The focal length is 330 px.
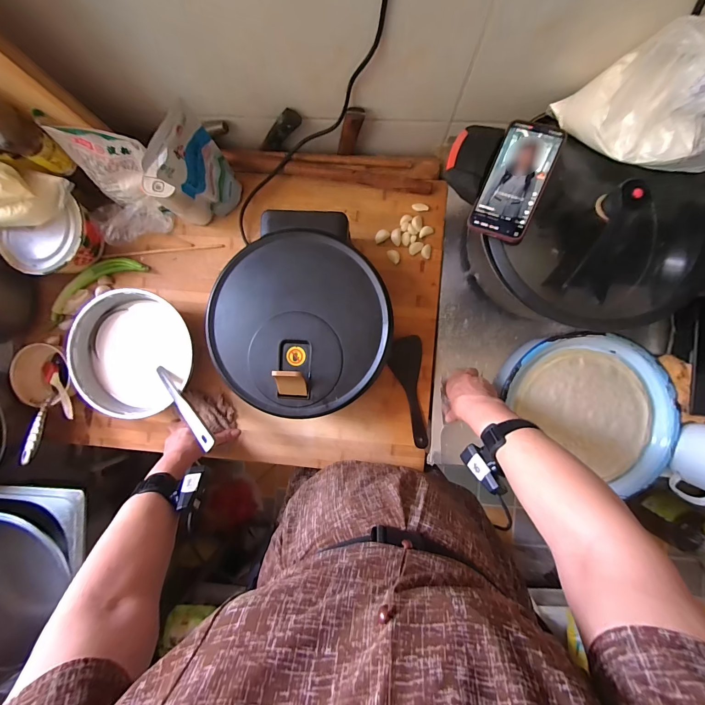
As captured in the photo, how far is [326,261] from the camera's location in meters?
0.500

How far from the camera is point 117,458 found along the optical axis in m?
1.109

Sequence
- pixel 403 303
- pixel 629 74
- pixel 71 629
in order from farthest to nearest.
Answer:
pixel 403 303 → pixel 629 74 → pixel 71 629

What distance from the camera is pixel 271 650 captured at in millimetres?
216

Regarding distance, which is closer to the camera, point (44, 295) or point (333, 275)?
point (333, 275)

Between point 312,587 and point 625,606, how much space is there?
230 millimetres

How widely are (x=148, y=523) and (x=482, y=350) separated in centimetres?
58.2

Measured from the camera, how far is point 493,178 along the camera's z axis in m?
0.461

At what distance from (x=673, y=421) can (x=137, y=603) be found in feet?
2.747

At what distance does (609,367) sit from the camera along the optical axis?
60.1cm

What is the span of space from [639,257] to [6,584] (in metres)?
1.500

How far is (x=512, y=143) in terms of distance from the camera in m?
0.456

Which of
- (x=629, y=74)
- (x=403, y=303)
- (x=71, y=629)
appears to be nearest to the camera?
(x=71, y=629)

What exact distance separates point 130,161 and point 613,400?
933 mm

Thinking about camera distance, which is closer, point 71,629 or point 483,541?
point 71,629

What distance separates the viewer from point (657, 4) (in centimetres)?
35.6

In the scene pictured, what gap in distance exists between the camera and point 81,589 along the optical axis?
0.331 meters

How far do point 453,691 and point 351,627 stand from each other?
76 mm

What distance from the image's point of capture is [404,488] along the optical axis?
433mm

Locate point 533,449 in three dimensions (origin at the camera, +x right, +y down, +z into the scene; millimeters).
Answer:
(208, 111, 376)

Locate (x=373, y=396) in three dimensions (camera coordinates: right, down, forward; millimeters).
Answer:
(41, 85, 629)

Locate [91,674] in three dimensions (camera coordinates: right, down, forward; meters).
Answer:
(-0.200, 0.247, 0.251)

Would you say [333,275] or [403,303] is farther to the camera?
[403,303]
